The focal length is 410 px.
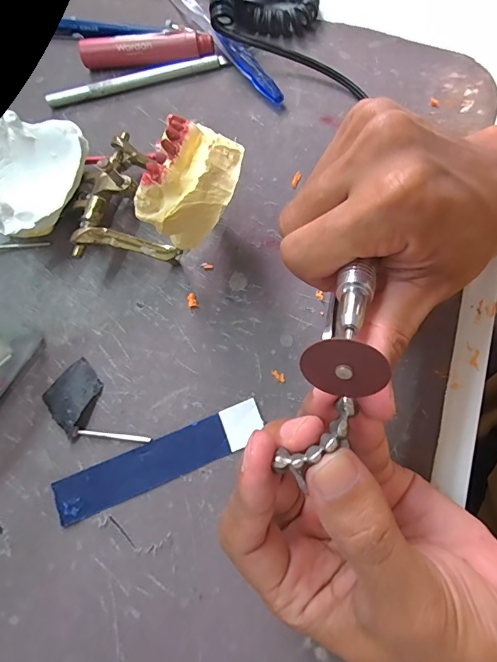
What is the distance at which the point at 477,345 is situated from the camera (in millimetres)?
216

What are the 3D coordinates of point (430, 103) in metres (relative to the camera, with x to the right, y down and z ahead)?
(0.122, -0.153, 0.248)

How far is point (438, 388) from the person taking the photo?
209 millimetres

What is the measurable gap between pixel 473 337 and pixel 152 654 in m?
0.21

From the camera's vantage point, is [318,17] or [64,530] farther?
[318,17]

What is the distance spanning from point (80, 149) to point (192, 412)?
6.09 inches

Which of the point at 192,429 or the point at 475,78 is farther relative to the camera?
the point at 475,78

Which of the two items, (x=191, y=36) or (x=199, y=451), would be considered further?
(x=191, y=36)

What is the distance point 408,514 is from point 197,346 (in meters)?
0.13

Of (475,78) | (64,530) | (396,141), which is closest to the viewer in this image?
(396,141)

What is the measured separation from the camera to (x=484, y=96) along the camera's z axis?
0.805ft

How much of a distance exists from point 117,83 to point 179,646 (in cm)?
31.4

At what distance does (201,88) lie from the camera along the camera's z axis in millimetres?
266

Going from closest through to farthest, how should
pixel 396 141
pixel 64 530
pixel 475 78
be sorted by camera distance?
pixel 396 141, pixel 64 530, pixel 475 78

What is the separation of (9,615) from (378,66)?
368 millimetres

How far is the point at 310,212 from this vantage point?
152mm

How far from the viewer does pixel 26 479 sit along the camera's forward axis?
0.720ft

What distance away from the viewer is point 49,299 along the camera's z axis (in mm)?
241

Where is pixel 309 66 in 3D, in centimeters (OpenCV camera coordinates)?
(4.1, -18.1, 25.8)

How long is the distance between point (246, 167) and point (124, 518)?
0.20m

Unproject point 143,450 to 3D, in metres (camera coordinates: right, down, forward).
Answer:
(-0.051, 0.058, 0.216)

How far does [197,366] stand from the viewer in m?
0.22

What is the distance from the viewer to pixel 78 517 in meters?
0.21
